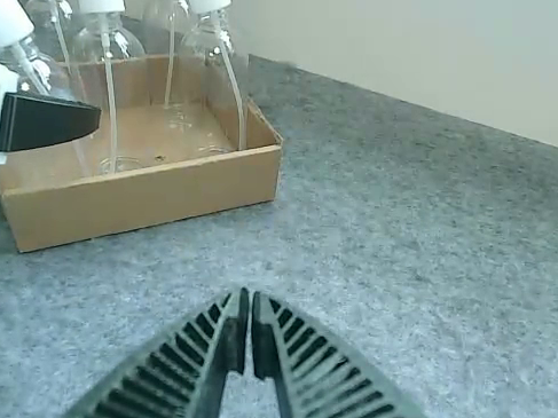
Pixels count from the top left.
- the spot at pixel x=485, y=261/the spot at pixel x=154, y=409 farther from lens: spot at pixel x=485, y=261
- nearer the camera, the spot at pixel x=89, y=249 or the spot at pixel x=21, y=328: spot at pixel x=21, y=328
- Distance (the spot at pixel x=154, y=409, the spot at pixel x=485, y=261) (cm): 26.0
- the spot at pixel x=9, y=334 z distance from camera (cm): 24.1
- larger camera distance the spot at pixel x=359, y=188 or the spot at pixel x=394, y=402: spot at pixel x=359, y=188
